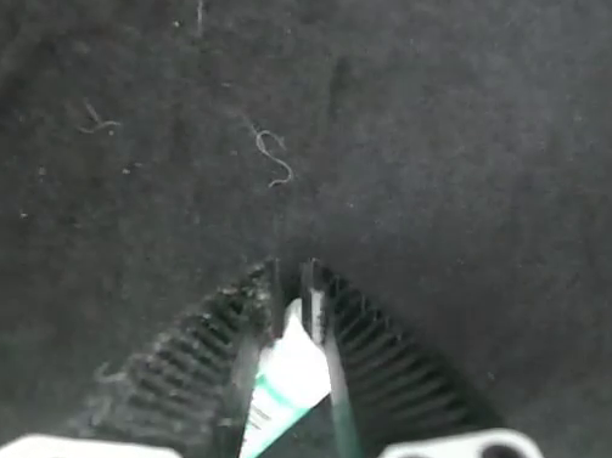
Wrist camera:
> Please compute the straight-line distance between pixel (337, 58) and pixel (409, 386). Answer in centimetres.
Around 6.8 centimeters, point to point.
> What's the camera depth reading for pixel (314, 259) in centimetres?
Approximately 13.3 centimeters.
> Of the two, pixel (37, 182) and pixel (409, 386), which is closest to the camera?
Pixel (409, 386) is in front.
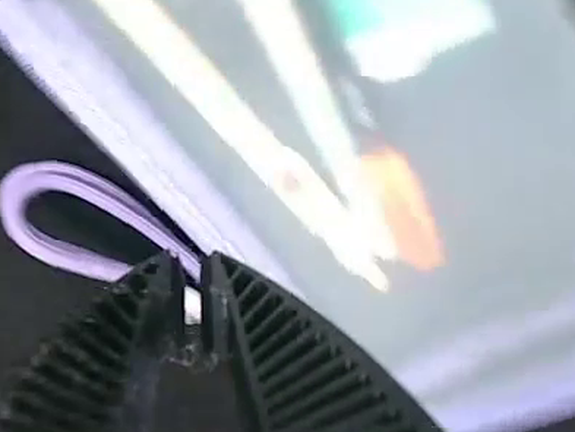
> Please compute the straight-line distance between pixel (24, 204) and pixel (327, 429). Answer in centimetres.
Around 15.5 centimeters, point to point.
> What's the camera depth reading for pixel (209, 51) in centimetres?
Approximately 19.2 centimeters.
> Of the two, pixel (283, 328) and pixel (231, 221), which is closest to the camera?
Pixel (283, 328) is in front.
